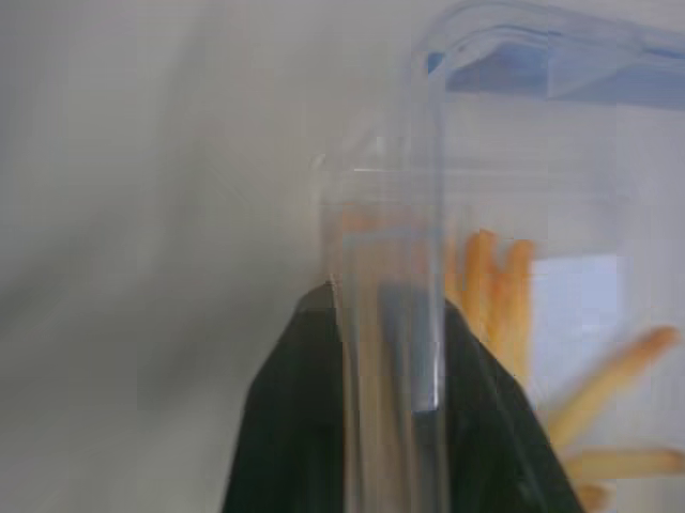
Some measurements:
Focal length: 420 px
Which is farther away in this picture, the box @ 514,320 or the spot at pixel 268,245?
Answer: the box @ 514,320
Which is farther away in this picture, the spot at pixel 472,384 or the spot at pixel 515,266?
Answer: the spot at pixel 515,266
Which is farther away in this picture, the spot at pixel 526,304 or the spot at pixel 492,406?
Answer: the spot at pixel 526,304
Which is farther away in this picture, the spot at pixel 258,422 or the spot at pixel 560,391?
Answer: the spot at pixel 560,391
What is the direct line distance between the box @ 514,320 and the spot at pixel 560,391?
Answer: 3.2 cm
